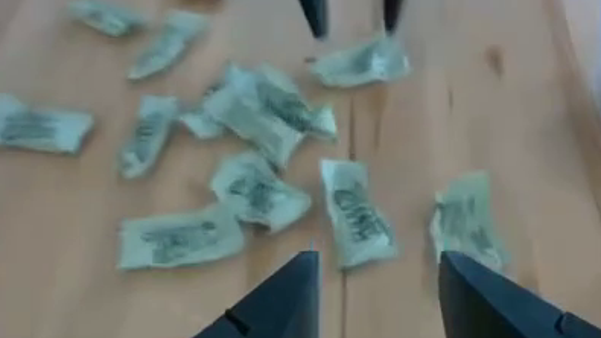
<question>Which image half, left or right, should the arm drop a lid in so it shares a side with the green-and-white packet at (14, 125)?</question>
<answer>left</answer>
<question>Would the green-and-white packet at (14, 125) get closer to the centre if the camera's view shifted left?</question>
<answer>yes</answer>
